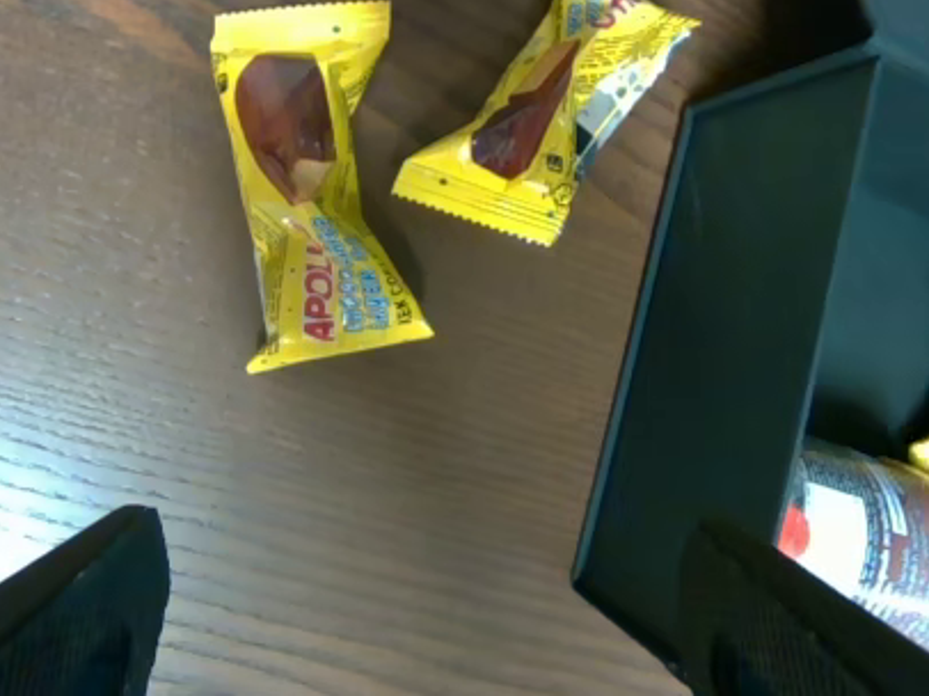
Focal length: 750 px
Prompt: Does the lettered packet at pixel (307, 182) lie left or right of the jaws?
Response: Left.

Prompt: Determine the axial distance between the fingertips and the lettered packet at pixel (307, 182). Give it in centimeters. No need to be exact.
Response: 13 centimeters.

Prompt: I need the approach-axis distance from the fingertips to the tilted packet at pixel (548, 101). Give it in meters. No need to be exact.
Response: 0.15 meters.

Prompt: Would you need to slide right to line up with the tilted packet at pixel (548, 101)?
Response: Yes.

